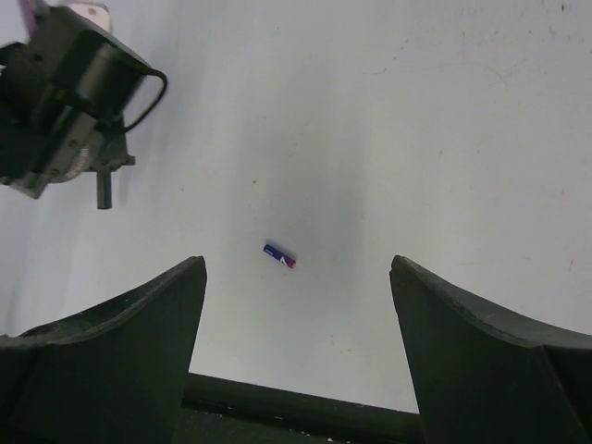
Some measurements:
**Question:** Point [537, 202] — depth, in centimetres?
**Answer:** 37.9 centimetres

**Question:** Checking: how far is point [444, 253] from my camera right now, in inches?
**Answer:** 15.6 inches

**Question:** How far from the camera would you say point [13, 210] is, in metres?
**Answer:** 0.562 metres

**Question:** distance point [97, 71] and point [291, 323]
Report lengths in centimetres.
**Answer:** 31.6 centimetres

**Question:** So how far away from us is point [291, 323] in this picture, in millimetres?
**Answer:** 429 millimetres

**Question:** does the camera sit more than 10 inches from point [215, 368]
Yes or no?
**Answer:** Yes

